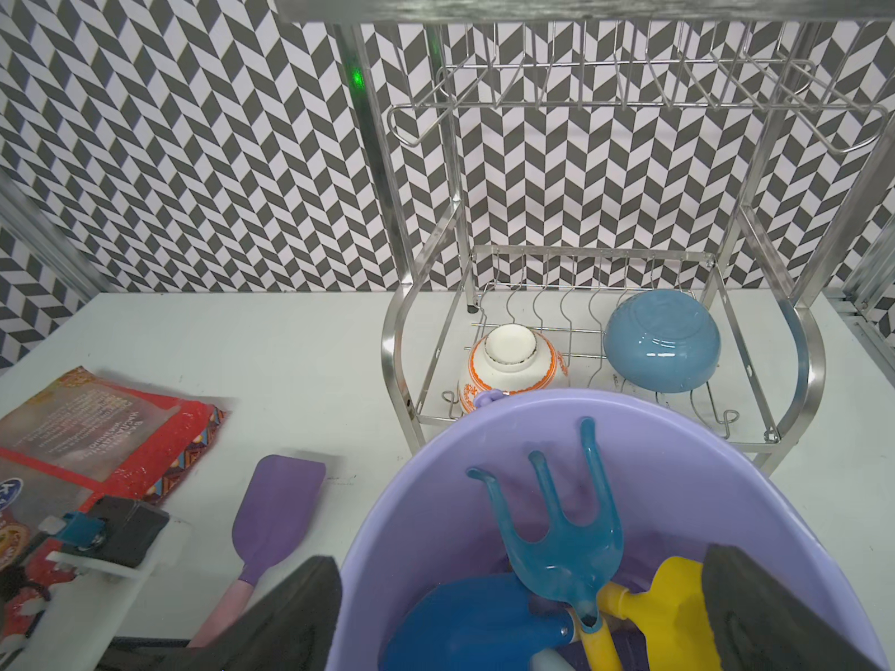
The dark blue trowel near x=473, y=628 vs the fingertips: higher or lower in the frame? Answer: Lower.
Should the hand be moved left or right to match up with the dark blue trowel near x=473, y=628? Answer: Left.
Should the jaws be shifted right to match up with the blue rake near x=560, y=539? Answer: Yes.
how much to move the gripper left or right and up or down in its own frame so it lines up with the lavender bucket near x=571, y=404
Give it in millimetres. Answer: Right by 40 millimetres, down by 29 millimetres.
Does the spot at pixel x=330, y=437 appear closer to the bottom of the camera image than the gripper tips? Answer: No.
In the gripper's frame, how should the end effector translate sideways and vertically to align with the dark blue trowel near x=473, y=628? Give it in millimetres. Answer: Left by 14 millimetres, down by 131 millimetres.
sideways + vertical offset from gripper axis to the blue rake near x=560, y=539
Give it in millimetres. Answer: Right by 37 millimetres, down by 108 millimetres.
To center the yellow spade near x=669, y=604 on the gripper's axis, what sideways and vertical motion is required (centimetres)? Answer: Right by 9.9 centimetres, down by 13.2 centimetres.
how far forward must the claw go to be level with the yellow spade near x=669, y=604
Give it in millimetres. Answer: 72 millimetres.
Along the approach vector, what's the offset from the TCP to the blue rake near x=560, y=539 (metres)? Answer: 0.093 metres.
